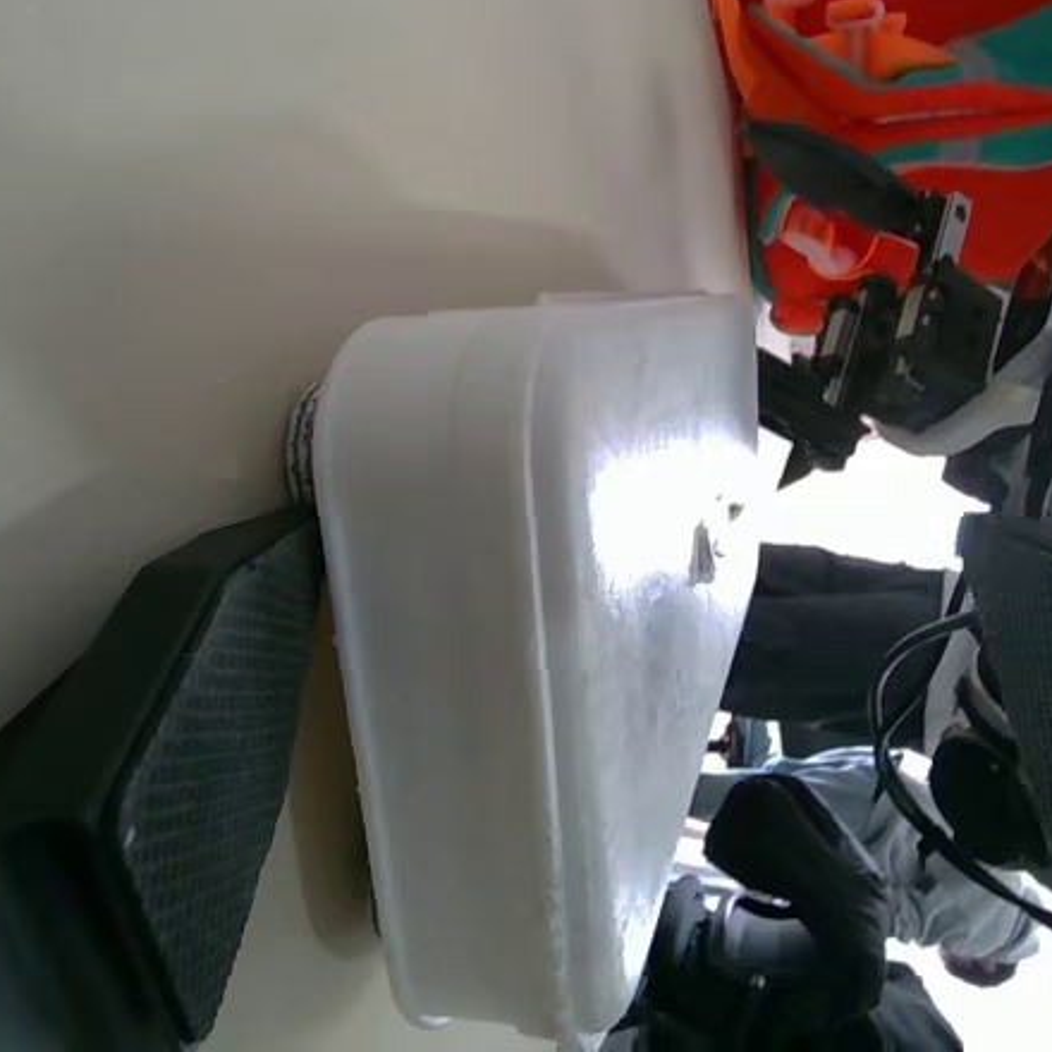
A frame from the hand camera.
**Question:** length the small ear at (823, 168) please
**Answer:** Roughly 62 mm.

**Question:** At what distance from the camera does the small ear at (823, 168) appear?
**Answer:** Roughly 310 mm.

